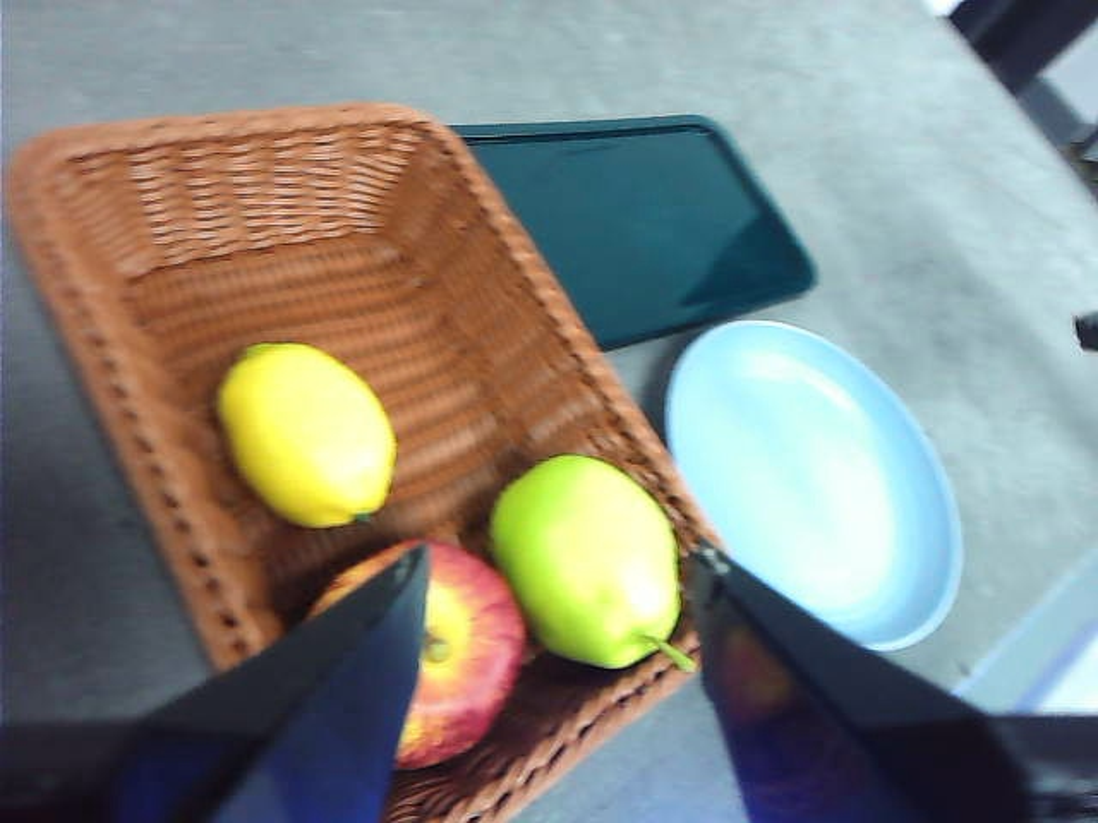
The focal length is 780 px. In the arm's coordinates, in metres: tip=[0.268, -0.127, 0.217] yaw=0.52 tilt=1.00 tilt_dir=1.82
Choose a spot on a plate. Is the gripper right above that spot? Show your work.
Plate: pixel (817, 479)
Where the gripper would land: (348, 768)
Gap right in the image ≈ 0.255 m
Gap up in the image ≈ 0.178 m
Image right, in the arm's axes = (cos(yaw), sin(yaw)) = (cos(0.52), sin(0.52)) = (0.868, 0.497)
Image up, in the arm's axes = (-sin(yaw), cos(yaw)) = (-0.497, 0.868)
Move = gap right × image right + gap up × image up = 0.255 × (0.868, 0.497) + 0.178 × (-0.497, 0.868) = (0.133, 0.281) m
New position = tip + move = (0.268, -0.127) + (0.133, 0.281) = (0.401, 0.154) m
Length of the move = √(0.133² + 0.281²) = 0.311 m
Lined up (within 0.02 m)? 0.311 ≥ 0.02, so no
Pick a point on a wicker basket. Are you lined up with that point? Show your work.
Wicker basket: pixel (345, 230)
Where the gripper would land: (348, 768)
Gap right in the image ≈ -0.043 m
Gap up in the image ≈ 0.246 m
Image right, in the arm's axes = (cos(yaw), sin(yaw)) = (cos(0.52), sin(0.52)) = (0.868, 0.497)
Image up, in the arm's axes = (-sin(yaw), cos(yaw)) = (-0.497, 0.868)
Move = gap right × image right + gap up × image up = -0.043 × (0.868, 0.497) + 0.246 × (-0.497, 0.868) = (-0.160, 0.192) m
New position = tip + move = (0.268, -0.127) + (-0.160, 0.192) = (0.108, 0.065) m
Length of the move = √((-0.160)² + 0.192²) = 0.250 m
Lined up (within 0.02 m)? 0.250 ≥ 0.02, so no
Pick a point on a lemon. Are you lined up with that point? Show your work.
Lemon: pixel (306, 424)
Where the gripper would land: (348, 768)
Gap right in the image ≈ -0.042 m
Gap up in the image ≈ 0.100 m
Image right, in the arm's axes = (cos(yaw), sin(yaw)) = (cos(0.52), sin(0.52)) = (0.868, 0.497)
Image up, in the arm's axes = (-sin(yaw), cos(yaw)) = (-0.497, 0.868)
Move = gap right × image right + gap up × image up = -0.042 × (0.868, 0.497) + 0.100 × (-0.497, 0.868) = (-0.086, 0.066) m
New position = tip + move = (0.268, -0.127) + (-0.086, 0.066) = (0.182, -0.061) m
Length of the move = √((-0.086)² + 0.066²) = 0.108 m
Lined up (within 0.02 m)? 0.108 ≥ 0.02, so no
